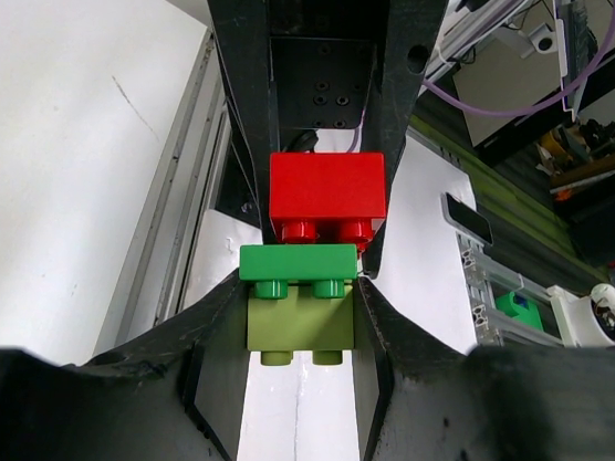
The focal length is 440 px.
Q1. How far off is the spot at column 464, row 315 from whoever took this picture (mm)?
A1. about 749 millimetres

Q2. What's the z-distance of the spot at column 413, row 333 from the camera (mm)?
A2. about 91 millimetres

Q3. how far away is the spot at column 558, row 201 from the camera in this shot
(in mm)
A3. about 4409 millimetres

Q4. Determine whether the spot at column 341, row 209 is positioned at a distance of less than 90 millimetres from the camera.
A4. no

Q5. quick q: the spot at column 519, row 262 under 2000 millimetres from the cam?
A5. no

